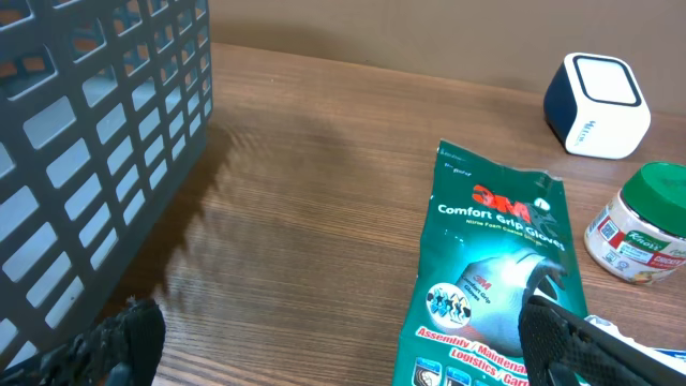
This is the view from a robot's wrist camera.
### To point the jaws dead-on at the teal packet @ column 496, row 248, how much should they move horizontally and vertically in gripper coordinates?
right: 12.4 centimeters, down: 9.0 centimeters

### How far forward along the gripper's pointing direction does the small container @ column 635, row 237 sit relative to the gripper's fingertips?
approximately 16.0 centimeters

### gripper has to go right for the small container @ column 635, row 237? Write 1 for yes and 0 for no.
1

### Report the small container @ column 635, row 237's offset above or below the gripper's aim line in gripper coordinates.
down: 7.9 centimeters

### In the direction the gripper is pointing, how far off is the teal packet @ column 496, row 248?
approximately 16.1 centimeters

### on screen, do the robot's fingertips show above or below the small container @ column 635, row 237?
below

